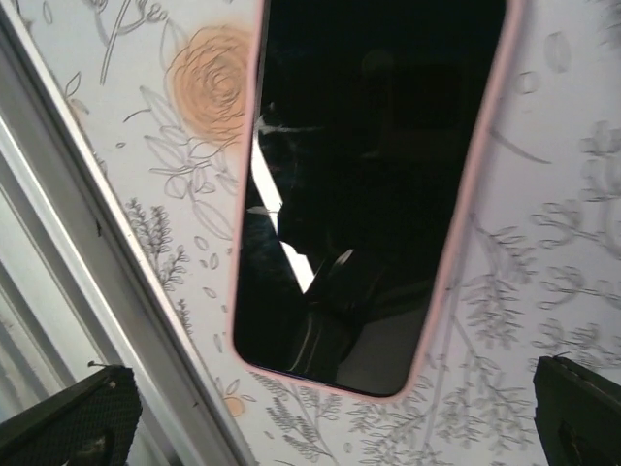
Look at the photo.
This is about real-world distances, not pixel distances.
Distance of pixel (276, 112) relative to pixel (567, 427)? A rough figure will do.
0.12 m
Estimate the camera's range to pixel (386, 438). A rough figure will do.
0.18 m
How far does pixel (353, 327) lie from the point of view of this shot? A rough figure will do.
0.16 m
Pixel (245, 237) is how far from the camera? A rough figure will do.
0.16 m
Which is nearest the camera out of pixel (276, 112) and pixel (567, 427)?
Pixel (567, 427)
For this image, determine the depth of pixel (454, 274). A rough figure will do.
0.15 m
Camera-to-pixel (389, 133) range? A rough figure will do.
0.13 m
